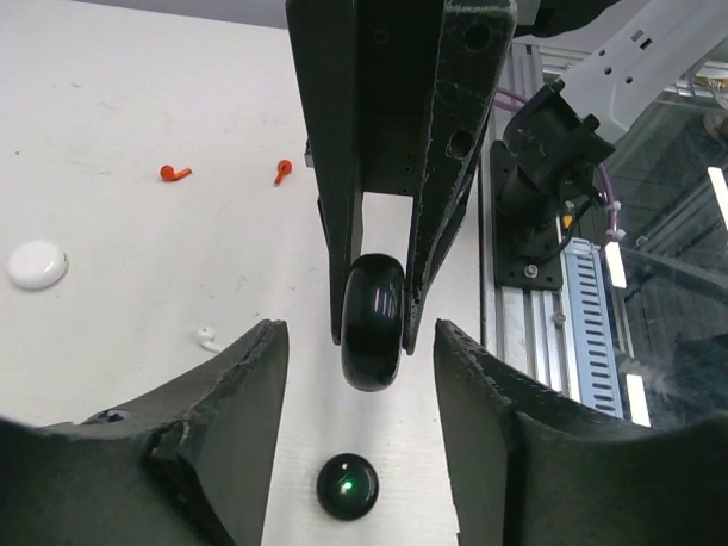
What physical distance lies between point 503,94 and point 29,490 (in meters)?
0.666

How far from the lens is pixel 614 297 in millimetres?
485

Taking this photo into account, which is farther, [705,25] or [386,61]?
[705,25]

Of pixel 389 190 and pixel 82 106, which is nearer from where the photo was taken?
pixel 389 190

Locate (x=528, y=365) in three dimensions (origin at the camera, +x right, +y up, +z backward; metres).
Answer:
(0.155, -0.087, -0.441)

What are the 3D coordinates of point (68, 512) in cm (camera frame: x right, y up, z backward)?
(-3.0, -2.5, -4.7)

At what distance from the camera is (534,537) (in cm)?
6.7

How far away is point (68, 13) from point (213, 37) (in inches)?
8.01

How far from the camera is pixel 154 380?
0.403 metres

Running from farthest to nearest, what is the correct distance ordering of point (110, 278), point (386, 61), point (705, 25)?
point (110, 278) > point (705, 25) > point (386, 61)

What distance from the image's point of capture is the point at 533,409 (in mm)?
79

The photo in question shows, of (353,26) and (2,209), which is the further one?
(2,209)

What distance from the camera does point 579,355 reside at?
1.476ft

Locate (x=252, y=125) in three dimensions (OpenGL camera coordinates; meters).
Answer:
(-0.134, 0.176, -0.557)

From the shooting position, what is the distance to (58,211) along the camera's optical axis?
1.564ft

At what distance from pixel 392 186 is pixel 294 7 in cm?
9.4

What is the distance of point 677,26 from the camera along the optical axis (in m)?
0.345

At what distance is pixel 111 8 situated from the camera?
64.2cm

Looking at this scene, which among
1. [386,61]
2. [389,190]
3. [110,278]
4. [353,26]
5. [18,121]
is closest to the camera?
[353,26]

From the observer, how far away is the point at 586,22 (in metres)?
0.237

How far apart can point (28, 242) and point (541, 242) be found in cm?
52.4

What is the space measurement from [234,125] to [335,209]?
437 millimetres

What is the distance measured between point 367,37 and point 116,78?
1.799 ft
